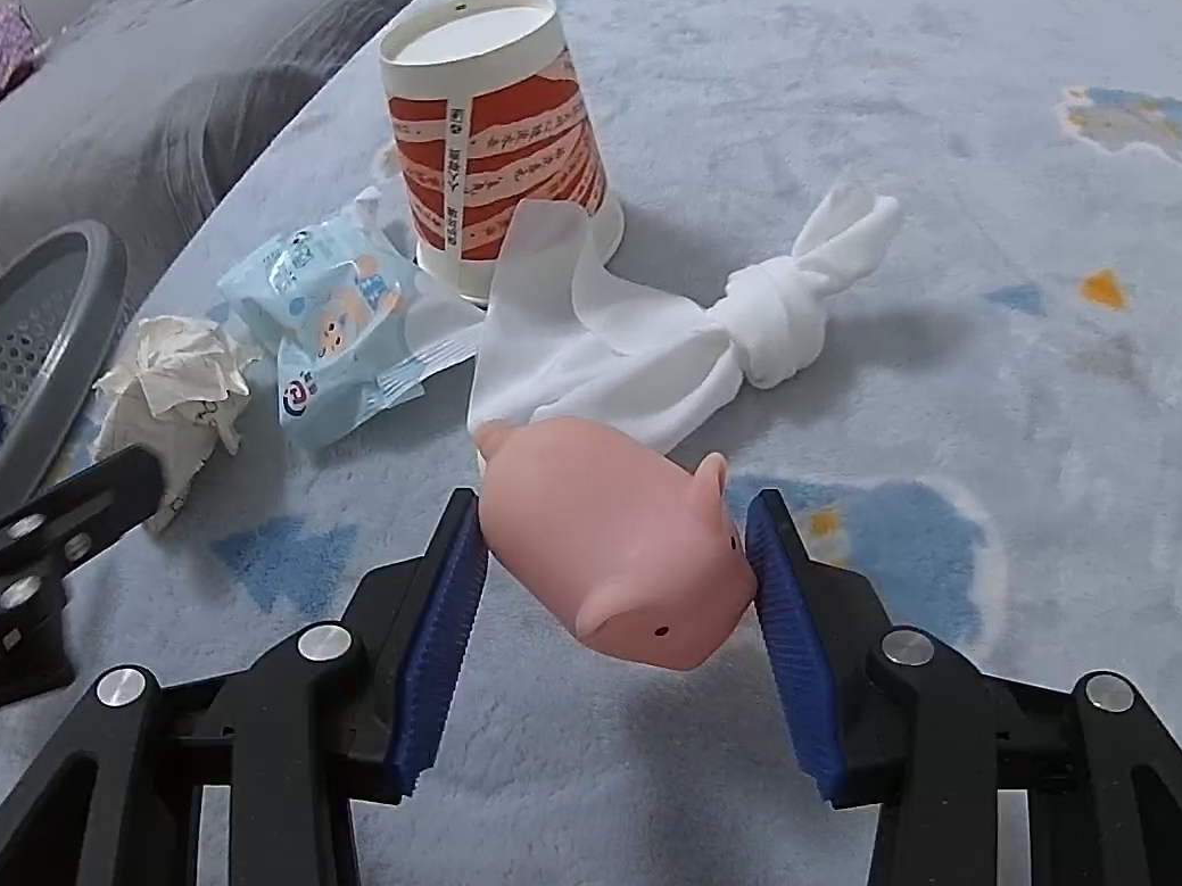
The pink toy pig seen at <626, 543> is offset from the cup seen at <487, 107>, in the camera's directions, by 3.5 cm to the right, 9.3 cm down and 7.2 cm back.
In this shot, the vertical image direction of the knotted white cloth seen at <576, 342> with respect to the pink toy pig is up.
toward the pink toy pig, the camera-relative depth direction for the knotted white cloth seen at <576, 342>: closer
